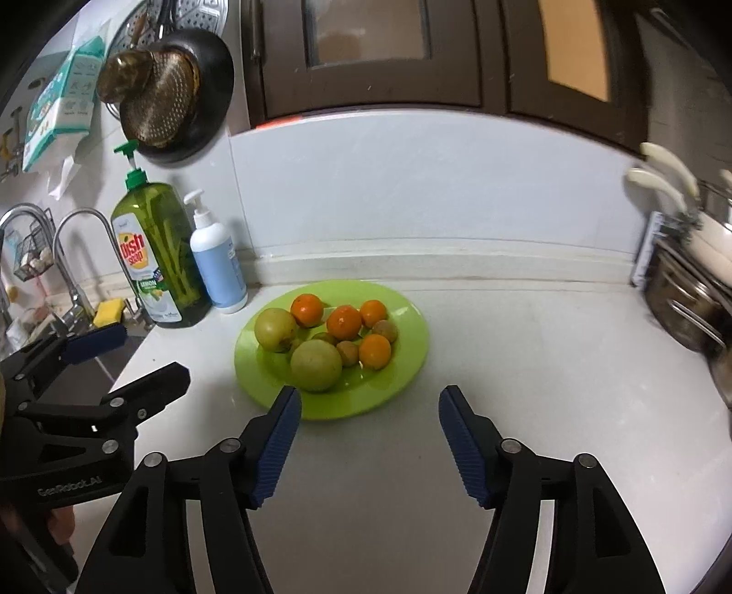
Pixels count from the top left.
I'm checking: pixel 538,301 further than 70 centimetres from the camera? Return a boolean.
Answer: False
i need the depth for pixel 552,167
[cm] Round it.
Answer: 31 centimetres
Let me know the depth of pixel 359,188. [cm] Round it.
Answer: 36 centimetres
How far does the camera sit from pixel 283,421 in cm? Round it.
Answer: 9 centimetres
